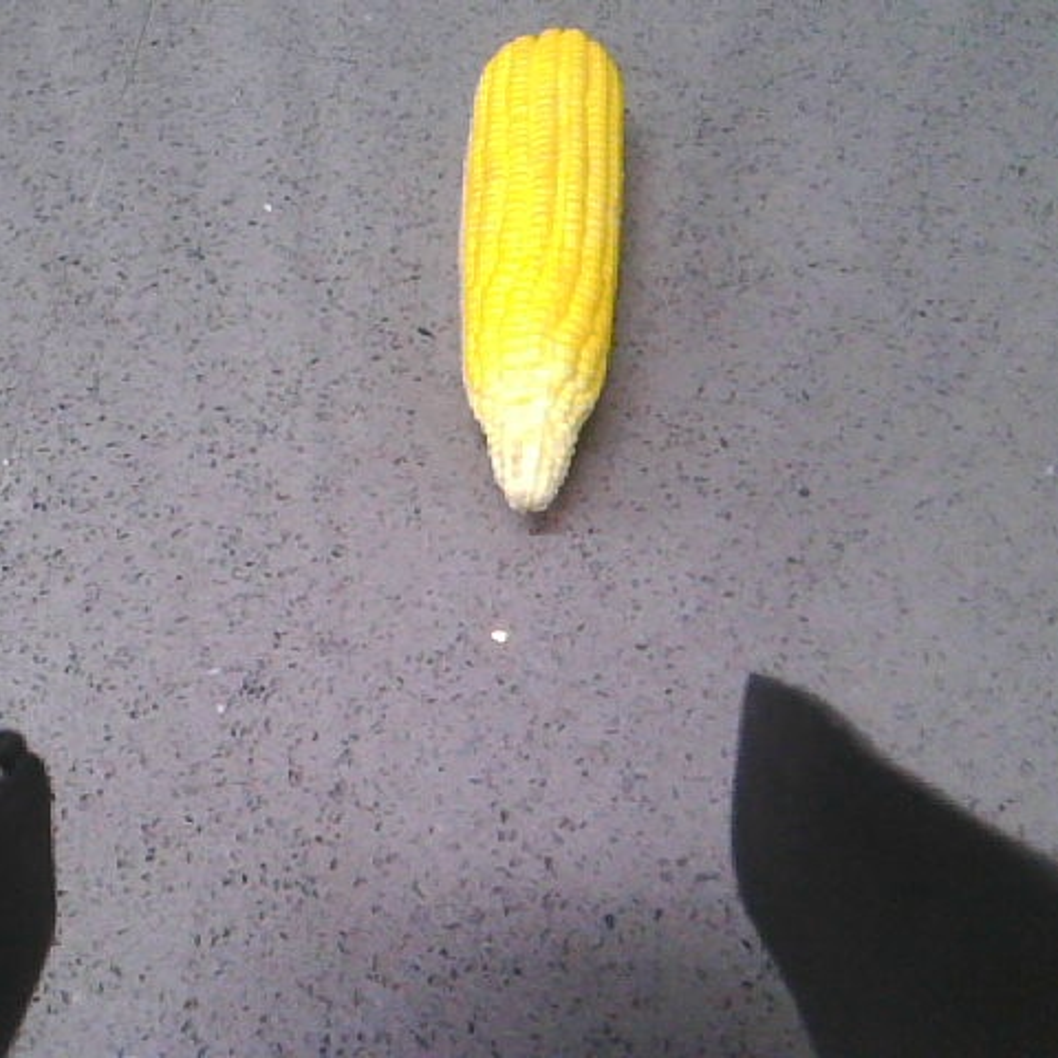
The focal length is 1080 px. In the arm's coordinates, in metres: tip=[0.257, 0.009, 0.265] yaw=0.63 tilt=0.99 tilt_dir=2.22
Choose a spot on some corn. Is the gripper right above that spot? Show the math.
Corn: at (541, 230)
Where the gripper would land: (429, 1055)
Error right in the picture ≈ 0.041 m
Error up in the picture ≈ 0.205 m
Picture right, in the arm's axes = (cos(yaw), sin(yaw)) = (cos(0.63), sin(0.63)) = (0.808, 0.589)
Picture up, in the arm's axes = (-sin(yaw), cos(yaw)) = (-0.589, 0.808)
Move = error right * picture right + error up * picture up = 0.041 * (0.808, 0.589) + 0.205 * (-0.589, 0.808) = (-0.088, 0.190) m
Goal = tip + move = (0.257, 0.009) + (-0.088, 0.190) = (0.169, 0.199) m
Length of the move = sqrt((-0.088)^2 + 0.190^2) = 0.209 m
Lined up (within 0.02 m)? 0.209 >= 0.02, so no
